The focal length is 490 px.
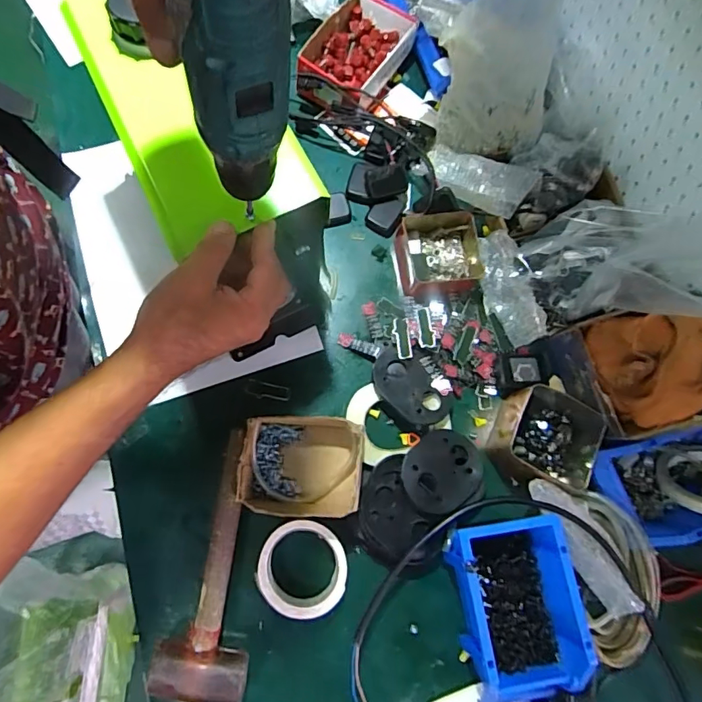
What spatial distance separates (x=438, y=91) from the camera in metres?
0.733

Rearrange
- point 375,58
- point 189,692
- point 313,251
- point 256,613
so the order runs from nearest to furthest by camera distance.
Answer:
point 189,692
point 256,613
point 313,251
point 375,58

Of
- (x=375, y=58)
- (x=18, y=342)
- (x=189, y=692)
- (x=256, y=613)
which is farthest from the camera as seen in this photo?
(x=375, y=58)

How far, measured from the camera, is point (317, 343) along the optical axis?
648 millimetres

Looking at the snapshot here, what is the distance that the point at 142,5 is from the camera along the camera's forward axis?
21.7cm

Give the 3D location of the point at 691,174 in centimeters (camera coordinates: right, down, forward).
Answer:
(39.5, -21.0, 59.3)

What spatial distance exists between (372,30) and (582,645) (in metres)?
0.841

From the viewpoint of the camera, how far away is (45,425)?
0.316 metres

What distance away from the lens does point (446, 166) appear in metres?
0.684

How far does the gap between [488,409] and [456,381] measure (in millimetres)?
53

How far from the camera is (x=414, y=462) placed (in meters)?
0.590

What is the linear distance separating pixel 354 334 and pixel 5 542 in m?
0.443

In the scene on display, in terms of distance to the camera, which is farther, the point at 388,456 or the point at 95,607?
the point at 95,607

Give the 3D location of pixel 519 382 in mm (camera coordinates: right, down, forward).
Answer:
(210, 37, 641)

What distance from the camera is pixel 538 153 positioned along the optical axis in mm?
622

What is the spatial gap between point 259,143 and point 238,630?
1.809ft

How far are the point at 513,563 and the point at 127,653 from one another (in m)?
1.039

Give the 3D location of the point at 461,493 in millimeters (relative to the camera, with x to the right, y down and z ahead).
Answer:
(124, 161, 587)

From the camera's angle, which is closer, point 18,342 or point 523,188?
point 18,342

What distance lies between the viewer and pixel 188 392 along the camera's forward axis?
0.613 meters

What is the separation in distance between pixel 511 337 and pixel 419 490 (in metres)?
0.242

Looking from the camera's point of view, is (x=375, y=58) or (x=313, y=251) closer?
(x=313, y=251)

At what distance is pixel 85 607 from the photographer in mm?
962
